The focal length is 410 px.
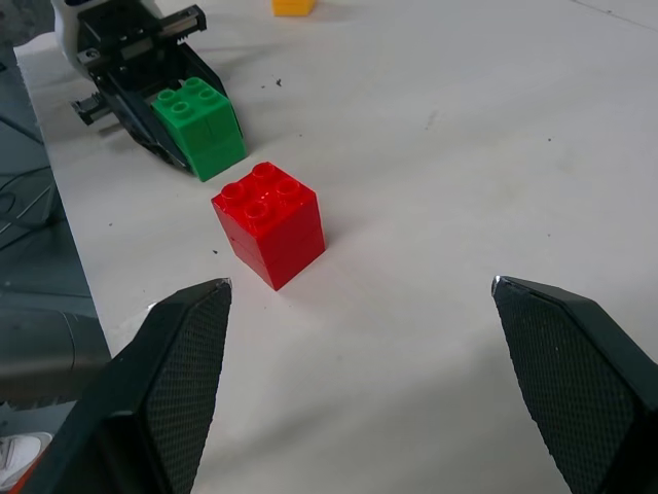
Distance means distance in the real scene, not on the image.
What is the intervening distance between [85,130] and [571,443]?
29.4 cm

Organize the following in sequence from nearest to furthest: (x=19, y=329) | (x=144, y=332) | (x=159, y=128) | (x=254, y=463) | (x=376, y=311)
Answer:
(x=144, y=332), (x=254, y=463), (x=376, y=311), (x=159, y=128), (x=19, y=329)

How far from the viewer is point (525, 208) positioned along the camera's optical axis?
0.184m

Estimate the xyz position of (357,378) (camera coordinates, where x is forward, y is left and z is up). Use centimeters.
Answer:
(14.5, -1.1, -4.7)

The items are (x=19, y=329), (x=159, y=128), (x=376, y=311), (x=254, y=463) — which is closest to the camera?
(x=254, y=463)

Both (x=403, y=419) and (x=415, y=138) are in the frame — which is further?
(x=415, y=138)

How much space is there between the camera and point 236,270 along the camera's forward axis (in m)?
0.182

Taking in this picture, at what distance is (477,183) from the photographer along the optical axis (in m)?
0.196

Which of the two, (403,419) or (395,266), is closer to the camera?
(403,419)

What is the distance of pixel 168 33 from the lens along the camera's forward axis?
0.231 m

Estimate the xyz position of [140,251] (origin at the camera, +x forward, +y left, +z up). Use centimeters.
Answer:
(19.4, 8.8, -0.3)

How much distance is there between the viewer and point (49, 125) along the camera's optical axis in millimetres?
268

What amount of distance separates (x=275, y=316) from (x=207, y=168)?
0.313 ft

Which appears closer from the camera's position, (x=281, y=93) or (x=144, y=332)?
(x=144, y=332)

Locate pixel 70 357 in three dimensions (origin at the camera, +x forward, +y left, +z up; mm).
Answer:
(400, 253, -111)

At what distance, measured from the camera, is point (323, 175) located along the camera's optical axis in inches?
8.41

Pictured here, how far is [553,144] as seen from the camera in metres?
0.207

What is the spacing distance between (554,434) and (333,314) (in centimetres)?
9.6

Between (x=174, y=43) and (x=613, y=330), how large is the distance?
0.256 m

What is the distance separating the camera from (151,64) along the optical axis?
0.237 m

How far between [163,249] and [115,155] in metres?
0.087

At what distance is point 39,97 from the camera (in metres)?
0.291

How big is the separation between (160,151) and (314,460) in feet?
0.567
